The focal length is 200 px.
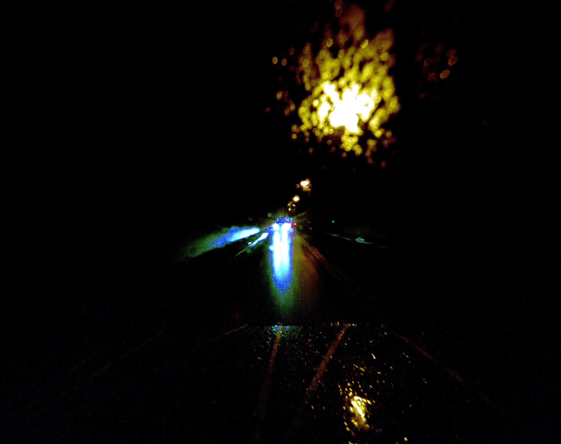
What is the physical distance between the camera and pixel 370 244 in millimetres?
12136

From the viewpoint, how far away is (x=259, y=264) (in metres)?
7.90

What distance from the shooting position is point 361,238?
15.4 meters

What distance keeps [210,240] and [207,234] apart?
44 centimetres

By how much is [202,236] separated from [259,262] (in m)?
2.89

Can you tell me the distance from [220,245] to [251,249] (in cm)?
213

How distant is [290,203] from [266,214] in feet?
25.8

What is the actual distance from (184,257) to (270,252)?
16.4 ft

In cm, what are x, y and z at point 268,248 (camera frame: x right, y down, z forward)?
(-83, 155, 1268)

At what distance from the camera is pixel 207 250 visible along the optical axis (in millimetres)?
9129

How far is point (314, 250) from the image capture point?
36.4 ft

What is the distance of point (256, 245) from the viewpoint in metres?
14.1

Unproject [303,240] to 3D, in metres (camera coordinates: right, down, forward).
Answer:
(1.86, 1.39, 16.81)

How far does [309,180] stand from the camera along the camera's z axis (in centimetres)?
1659

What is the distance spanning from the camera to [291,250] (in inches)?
452

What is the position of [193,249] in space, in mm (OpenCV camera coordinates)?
(-3500, 1006, 7821)

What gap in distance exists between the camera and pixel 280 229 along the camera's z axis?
3454cm
